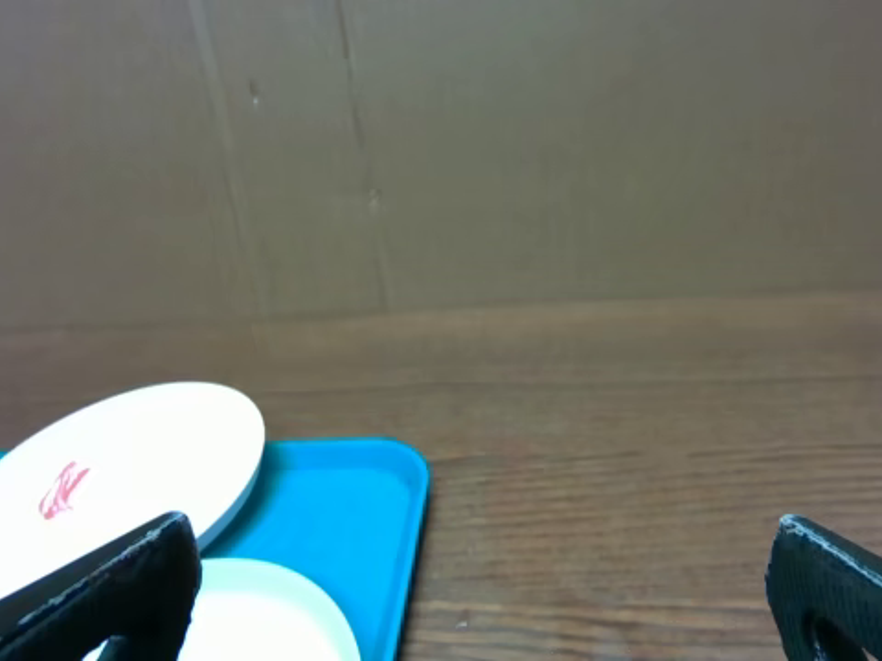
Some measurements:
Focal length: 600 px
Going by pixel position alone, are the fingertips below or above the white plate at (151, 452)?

below

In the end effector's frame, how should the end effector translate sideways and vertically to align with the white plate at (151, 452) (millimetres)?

237 left, 186 down

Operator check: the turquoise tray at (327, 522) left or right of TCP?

left

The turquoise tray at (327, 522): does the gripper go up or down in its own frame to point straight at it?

down

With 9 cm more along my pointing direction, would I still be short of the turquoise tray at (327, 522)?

yes

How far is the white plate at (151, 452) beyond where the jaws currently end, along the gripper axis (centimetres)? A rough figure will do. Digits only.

28

